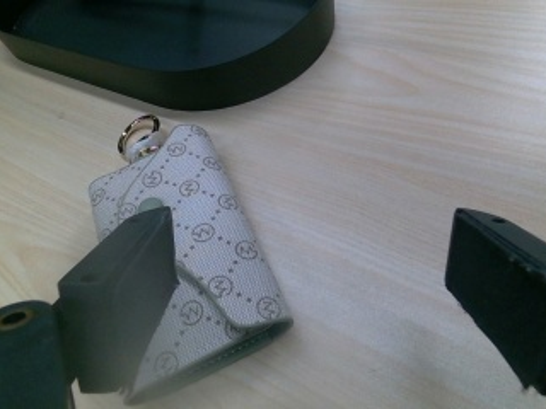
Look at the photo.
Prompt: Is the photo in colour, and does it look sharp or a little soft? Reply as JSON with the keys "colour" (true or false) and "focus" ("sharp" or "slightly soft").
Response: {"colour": true, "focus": "slightly soft"}

Prompt: Distance, the pouch located at (x=198, y=263) to pixel (x=140, y=147) in cm?
Response: 9.0 cm

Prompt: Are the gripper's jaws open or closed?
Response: Open

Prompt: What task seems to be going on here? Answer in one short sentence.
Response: The gripper seems to be reaching for a patterned pouch on the table, perhaps to put it in the dark tray.

